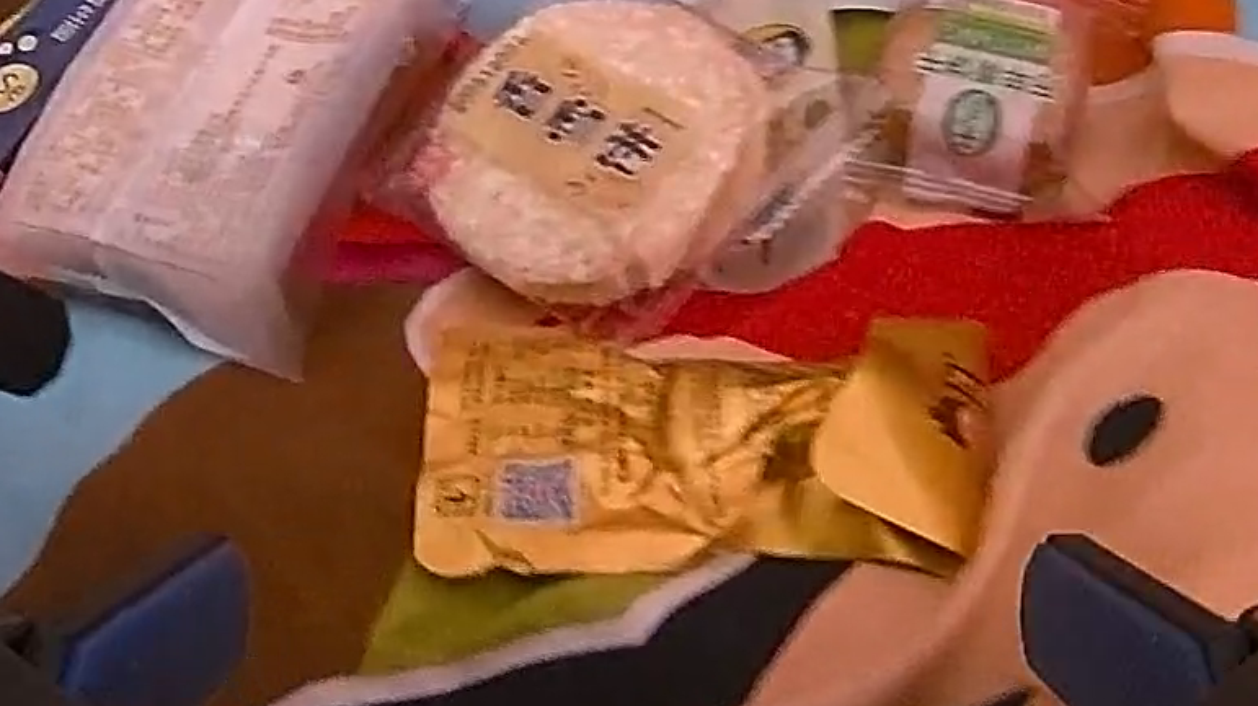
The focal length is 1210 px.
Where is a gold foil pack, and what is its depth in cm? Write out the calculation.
Location: (573, 455)
Opposite edges: (424, 450), (988, 447)
Size in pixels = sqrt((988 - 424)**2 + (450 - 447)**2) = 564 px
Real size ~ 9.5 cm
Distance = focal length * real size / size in pixels = 1210 * 9.5 / 564 = 20.4 cm
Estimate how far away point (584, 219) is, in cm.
24.8
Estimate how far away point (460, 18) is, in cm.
29.1
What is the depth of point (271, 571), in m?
0.198
